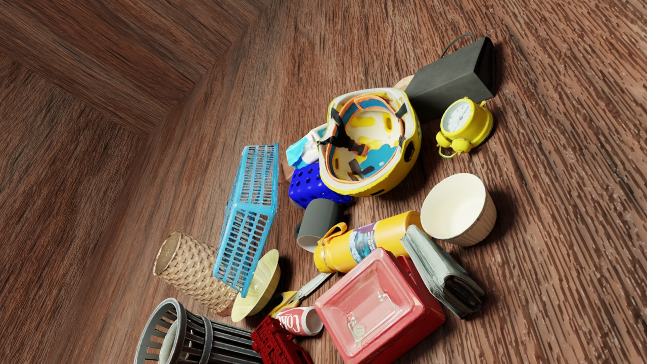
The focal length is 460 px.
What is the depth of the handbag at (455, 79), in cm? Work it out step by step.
Edges: (409, 100), (495, 60)
Actual size ~ 19.6 cm
Size in the image = sqrt((495 - 409)**2 + (100 - 60)**2) = 95 px
Distance = focal length * actual size / size in the image = 460 * 19.6 / 95 = 94.9 cm
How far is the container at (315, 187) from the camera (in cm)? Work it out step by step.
Edges: (288, 196), (351, 196)
Actual size ~ 13.8 cm
Size in the image = 351 - 288 = 63 px
Distance = focal length * actual size / size in the image = 460 * 13.8 / 63 = 100.8 cm
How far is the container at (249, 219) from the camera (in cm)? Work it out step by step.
Edges: (275, 142), (232, 288)
Actual size ~ 37.4 cm
Size in the image = sqrt((275 - 232)**2 + (288 - 142)**2) = 152 px
Distance = focal length * actual size / size in the image = 460 * 37.4 / 152 = 113.2 cm
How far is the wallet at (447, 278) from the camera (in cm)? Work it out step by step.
Edges: (402, 236), (477, 310)
Actual size ~ 15.5 cm
Size in the image = sqrt((477 - 402)**2 + (310 - 236)**2) = 105 px
Distance = focal length * actual size / size in the image = 460 * 15.5 / 105 = 67.9 cm
